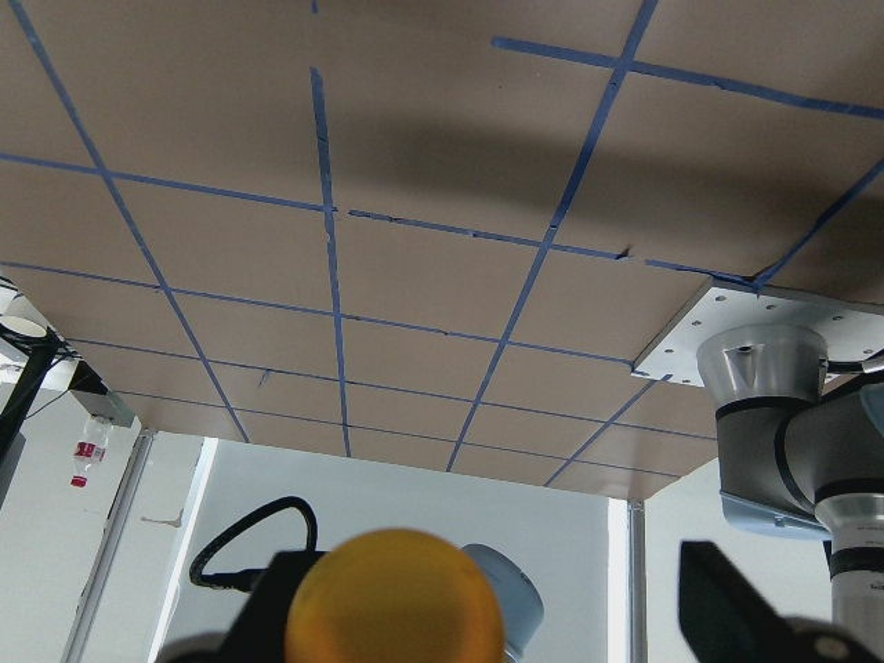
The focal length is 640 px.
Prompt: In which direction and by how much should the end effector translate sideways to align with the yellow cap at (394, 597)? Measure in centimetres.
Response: Left 2.1 centimetres.

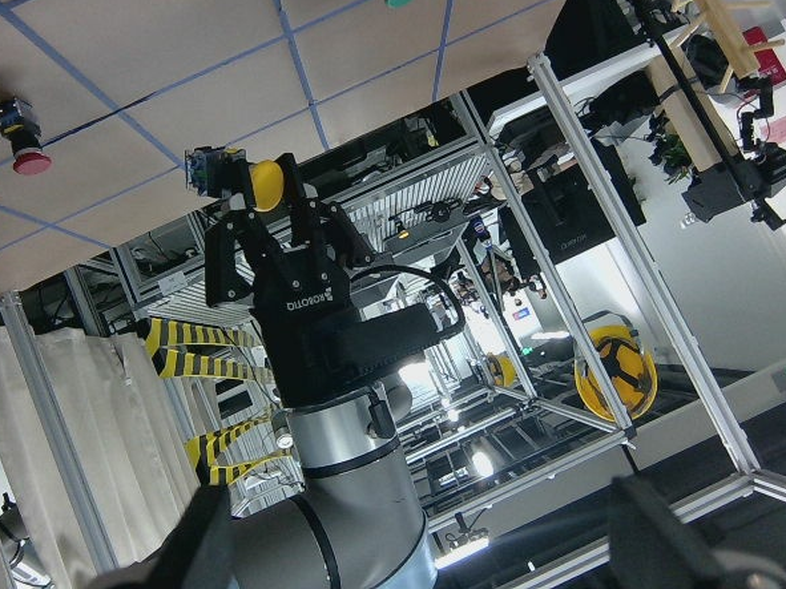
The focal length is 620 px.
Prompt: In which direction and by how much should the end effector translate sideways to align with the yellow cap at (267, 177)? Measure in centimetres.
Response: Left 8.6 centimetres.

